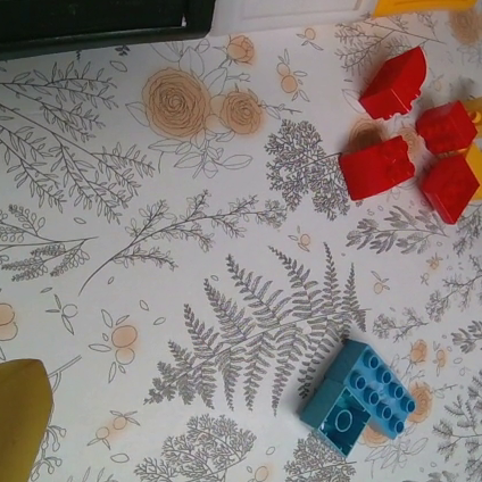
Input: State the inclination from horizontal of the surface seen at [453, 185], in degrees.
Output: ~3°
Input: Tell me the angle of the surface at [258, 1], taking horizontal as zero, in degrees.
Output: ~46°
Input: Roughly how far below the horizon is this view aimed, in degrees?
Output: ~62°
